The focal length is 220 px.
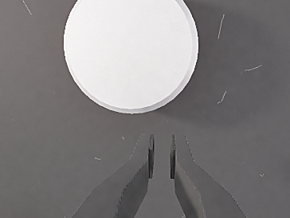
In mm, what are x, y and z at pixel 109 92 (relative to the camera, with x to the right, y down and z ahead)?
(-22, -11, 139)

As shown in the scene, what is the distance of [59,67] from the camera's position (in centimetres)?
17.7

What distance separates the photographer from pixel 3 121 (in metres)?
0.194

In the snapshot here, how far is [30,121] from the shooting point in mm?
190

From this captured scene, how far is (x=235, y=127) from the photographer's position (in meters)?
0.168

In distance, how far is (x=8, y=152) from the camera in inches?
7.85

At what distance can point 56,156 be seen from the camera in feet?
0.637

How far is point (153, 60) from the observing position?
0.429 feet

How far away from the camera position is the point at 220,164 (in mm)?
176

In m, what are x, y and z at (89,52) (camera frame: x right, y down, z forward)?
(-0.034, -0.035, 0.135)

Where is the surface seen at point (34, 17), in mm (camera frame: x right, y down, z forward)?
(-84, -71, 170)

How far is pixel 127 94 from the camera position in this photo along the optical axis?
0.452 ft
